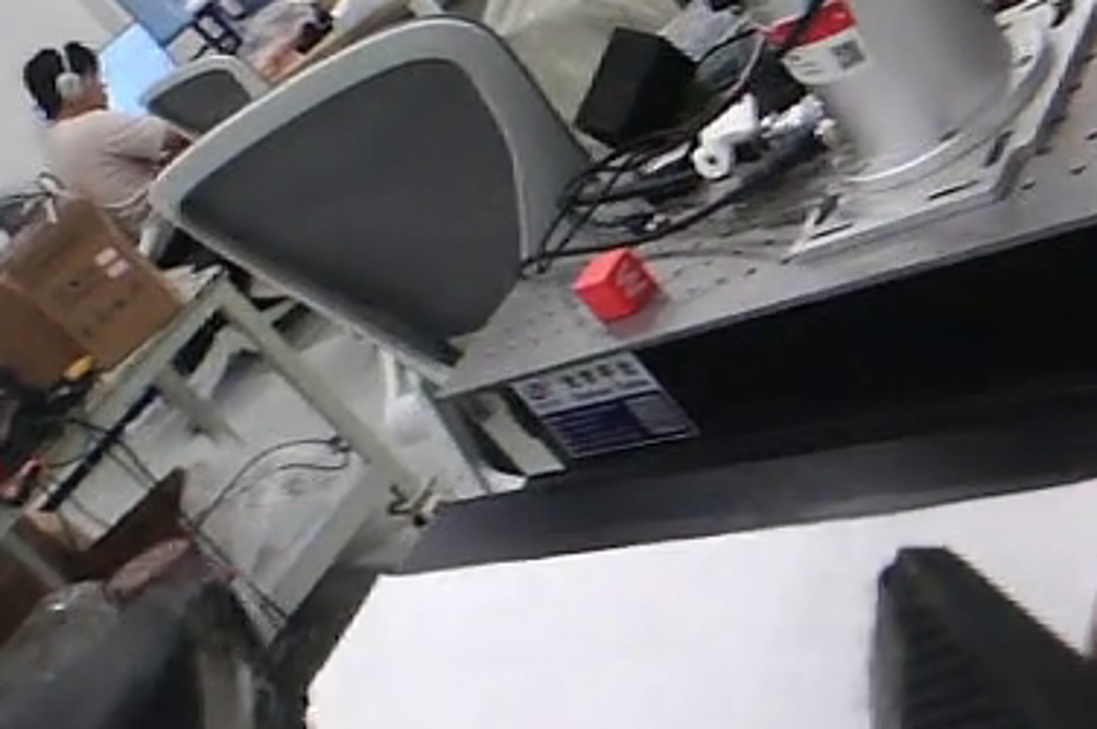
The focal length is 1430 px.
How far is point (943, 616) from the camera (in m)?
0.10
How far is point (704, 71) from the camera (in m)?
1.04
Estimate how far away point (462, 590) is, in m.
0.90
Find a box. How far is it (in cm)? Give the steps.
Location: (71, 293)
Opposite edges: (4, 247), (104, 365)
Span in pixels = sqrt((104 - 4)^2 + (365 - 247)^2) = 155 px
Real span ≈ 25.6 cm
Depth = focal length * real span / span in pixels = 1430 * 25.6 / 155 = 236.2 cm
